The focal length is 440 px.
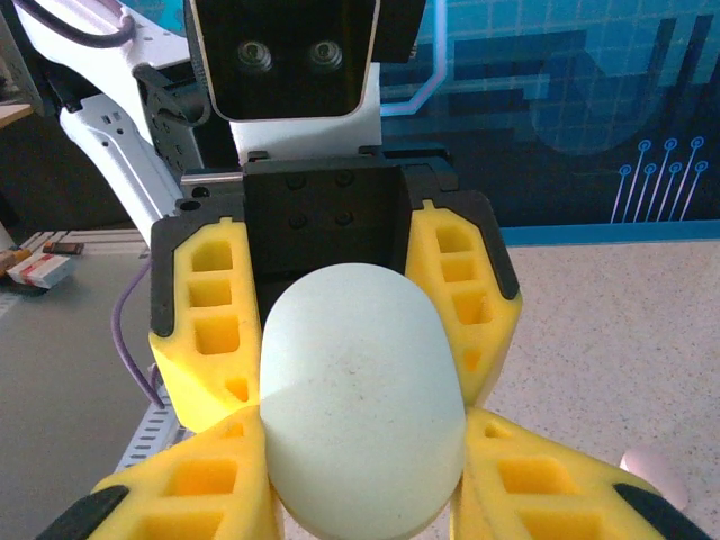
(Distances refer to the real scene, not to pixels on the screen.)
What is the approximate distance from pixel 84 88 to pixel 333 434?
0.442 metres

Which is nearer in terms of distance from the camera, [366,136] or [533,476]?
[533,476]

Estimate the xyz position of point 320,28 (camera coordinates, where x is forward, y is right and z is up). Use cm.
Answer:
(10.3, -1.0, 5.8)

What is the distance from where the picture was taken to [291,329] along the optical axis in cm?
9.5

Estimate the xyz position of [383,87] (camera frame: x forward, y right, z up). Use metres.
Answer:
(0.652, 0.032, 0.278)

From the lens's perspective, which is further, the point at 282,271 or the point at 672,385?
the point at 672,385

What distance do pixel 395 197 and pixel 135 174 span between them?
359 millimetres

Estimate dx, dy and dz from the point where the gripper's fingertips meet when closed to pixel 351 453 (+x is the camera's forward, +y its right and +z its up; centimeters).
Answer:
(-1.3, -0.3, 0.2)

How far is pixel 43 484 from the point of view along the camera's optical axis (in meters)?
0.462

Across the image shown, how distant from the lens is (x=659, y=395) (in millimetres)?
467

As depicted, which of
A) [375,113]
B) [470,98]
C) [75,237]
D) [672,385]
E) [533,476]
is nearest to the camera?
[533,476]

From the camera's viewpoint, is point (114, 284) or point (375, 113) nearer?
point (375, 113)

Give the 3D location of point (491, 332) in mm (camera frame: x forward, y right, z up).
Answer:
(114, 34, -15)

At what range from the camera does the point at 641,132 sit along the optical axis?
2.156ft

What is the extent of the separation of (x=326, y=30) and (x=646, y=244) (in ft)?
2.403

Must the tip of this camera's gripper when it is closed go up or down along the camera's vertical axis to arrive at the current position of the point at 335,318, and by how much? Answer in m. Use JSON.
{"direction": "up", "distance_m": 0.025}

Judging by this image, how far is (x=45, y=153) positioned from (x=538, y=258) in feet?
6.019

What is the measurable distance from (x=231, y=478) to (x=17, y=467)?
0.568 metres

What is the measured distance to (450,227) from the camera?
13.4cm

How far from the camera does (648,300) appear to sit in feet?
1.907

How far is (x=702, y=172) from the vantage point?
685mm

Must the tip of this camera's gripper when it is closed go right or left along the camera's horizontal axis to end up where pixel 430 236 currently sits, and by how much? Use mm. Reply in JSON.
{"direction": "right", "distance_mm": 19}

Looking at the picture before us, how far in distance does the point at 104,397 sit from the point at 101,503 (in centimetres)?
57.6

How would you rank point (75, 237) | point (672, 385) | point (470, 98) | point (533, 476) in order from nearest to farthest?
point (533, 476), point (672, 385), point (470, 98), point (75, 237)

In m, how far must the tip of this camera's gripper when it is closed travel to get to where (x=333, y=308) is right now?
0.029

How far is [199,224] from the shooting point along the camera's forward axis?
125mm

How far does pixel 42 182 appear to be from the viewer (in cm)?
175.1
